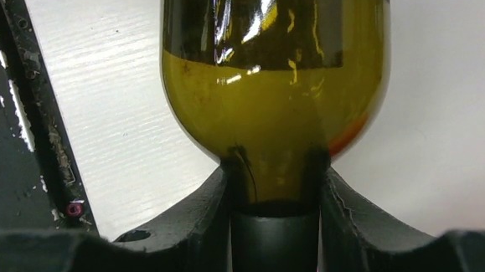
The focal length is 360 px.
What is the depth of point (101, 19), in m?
0.233
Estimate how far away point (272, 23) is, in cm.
9.0
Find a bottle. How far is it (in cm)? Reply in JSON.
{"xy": [276, 37], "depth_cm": 9.1}
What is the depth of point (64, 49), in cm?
23.1
